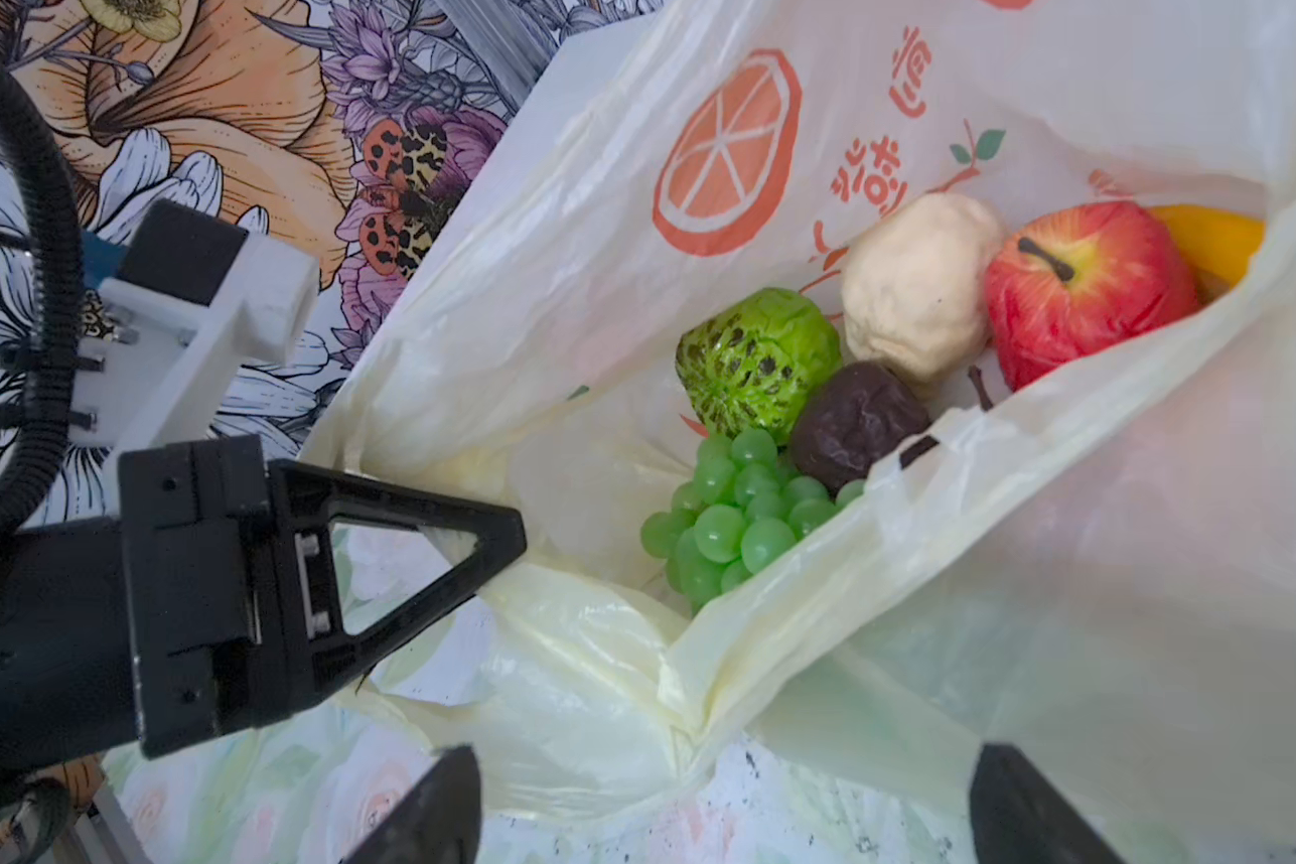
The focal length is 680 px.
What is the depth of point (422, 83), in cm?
67.6
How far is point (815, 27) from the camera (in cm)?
19.5
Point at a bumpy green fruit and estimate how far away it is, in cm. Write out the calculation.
Pixel: (756, 358)
Endpoints: (695, 410), (835, 330)
Span in the image = sqrt((835 - 695)^2 + (410 - 330)^2) = 161 px
True span: about 7.0 cm
Depth = focal length * true span / span in the image = 680 * 7.0 / 161 = 29.6 cm
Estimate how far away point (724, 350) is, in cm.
27.9
